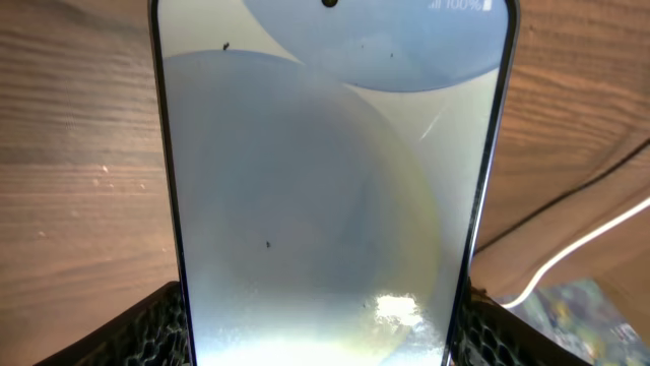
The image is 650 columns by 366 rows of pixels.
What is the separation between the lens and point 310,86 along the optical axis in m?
0.071

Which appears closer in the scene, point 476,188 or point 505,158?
point 476,188

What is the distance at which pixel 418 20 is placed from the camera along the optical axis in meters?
0.067

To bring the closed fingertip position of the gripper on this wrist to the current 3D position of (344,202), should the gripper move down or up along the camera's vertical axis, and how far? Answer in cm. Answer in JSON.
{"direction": "up", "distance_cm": 2.9}

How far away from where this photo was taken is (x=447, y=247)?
0.084 m

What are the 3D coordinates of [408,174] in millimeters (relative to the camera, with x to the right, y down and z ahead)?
(19, -2, 77)

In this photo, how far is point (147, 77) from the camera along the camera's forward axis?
130 millimetres

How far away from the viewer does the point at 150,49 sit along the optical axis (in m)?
0.122

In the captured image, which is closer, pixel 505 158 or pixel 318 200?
pixel 318 200

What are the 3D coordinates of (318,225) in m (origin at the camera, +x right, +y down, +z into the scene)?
(-0.002, 0.010, 0.081)

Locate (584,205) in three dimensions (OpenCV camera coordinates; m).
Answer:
(0.295, 0.025, 0.373)

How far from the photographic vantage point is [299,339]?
0.300ft

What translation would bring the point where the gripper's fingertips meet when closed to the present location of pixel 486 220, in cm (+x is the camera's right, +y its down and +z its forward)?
(16.1, 0.3, 23.3)

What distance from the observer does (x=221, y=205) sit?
0.080 m

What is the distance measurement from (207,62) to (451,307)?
0.085 m

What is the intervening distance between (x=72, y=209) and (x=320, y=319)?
157 mm

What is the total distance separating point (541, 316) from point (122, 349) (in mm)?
1084

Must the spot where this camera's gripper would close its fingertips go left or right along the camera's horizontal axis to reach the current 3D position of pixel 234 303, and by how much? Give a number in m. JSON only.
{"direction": "left", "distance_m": 0.024}

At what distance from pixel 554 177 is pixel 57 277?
1.294ft

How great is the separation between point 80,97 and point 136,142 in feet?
0.095

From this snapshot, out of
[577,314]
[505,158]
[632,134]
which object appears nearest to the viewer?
[505,158]

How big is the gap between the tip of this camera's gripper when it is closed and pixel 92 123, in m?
0.122

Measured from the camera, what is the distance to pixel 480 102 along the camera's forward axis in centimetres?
7.1

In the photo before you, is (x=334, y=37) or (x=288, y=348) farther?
(x=288, y=348)

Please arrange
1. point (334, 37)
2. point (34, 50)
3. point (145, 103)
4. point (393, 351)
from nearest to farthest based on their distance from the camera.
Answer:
point (334, 37) → point (393, 351) → point (34, 50) → point (145, 103)

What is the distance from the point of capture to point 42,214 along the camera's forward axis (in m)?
0.169

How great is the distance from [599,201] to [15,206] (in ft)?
1.684
